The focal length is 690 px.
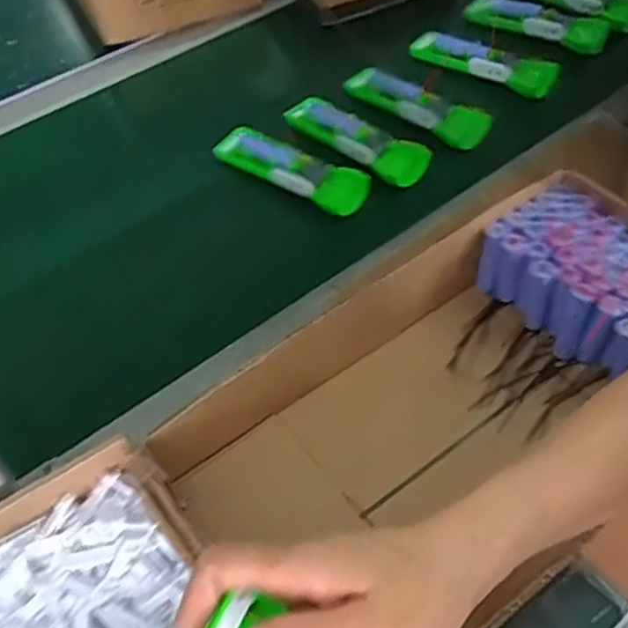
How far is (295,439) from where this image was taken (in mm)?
508

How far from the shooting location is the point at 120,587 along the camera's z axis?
43.3cm

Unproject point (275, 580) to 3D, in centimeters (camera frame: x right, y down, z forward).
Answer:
(-1.7, 11.4, 29.5)

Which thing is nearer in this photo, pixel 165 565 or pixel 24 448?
pixel 165 565

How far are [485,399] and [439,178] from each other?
288mm

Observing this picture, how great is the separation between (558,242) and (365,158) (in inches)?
8.65

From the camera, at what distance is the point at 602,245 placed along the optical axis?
53.1 centimetres

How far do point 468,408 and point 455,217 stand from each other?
7.72 inches

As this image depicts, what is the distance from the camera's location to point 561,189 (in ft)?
1.854

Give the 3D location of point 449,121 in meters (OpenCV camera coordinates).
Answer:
(0.137, -0.195, 0.699)

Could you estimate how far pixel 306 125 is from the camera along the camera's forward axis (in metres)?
0.700

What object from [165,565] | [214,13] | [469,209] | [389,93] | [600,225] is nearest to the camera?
[165,565]

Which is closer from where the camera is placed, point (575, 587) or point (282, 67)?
point (575, 587)

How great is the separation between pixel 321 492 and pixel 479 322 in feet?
0.641

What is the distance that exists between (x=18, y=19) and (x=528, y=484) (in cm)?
81.6

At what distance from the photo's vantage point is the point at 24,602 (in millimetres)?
420

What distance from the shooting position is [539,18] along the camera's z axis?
76.5 cm

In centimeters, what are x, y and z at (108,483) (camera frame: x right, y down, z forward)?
(-13.5, 11.2, 45.5)

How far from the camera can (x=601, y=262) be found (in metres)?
0.522

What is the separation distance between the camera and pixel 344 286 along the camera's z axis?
58.2 centimetres

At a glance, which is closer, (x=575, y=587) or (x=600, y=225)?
(x=575, y=587)

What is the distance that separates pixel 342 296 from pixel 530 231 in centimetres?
15.9

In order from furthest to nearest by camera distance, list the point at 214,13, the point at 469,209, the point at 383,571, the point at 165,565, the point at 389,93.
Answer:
the point at 214,13 → the point at 389,93 → the point at 469,209 → the point at 165,565 → the point at 383,571
